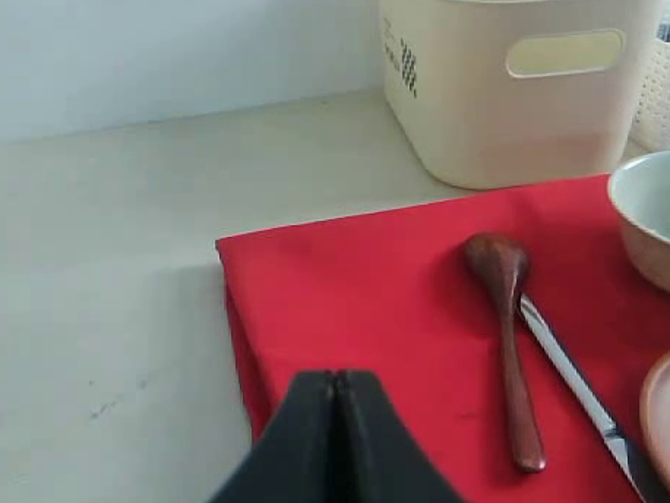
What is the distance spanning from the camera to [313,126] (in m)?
0.643

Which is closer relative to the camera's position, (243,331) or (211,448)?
(211,448)

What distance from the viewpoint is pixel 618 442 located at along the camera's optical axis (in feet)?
1.111

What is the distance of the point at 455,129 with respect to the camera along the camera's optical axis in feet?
1.702

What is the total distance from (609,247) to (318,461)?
0.405 m

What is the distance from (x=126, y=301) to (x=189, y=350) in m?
0.066

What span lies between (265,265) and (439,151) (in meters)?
0.183

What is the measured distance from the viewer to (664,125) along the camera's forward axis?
0.558m

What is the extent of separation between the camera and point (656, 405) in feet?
1.120

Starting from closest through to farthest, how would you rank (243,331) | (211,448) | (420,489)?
(420,489), (211,448), (243,331)

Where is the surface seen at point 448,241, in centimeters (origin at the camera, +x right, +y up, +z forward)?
(7.3, 0.6, 46.3)

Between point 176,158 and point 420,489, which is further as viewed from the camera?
point 176,158

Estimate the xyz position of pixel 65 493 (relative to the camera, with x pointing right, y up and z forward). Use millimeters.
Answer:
(-123, -110, 334)

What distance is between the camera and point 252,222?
516 mm

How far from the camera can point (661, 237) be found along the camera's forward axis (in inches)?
15.12

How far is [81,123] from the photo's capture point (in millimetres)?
645

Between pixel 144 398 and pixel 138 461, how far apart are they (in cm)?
4.1

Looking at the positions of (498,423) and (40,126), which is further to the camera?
(40,126)

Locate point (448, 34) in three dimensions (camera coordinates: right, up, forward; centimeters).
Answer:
(7.6, 14.6, 48.0)

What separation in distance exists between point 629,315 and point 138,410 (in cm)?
27.3

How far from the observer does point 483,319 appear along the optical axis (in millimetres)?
411

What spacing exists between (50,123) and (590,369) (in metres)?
0.495

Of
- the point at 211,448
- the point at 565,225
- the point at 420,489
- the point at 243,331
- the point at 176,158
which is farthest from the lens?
the point at 176,158
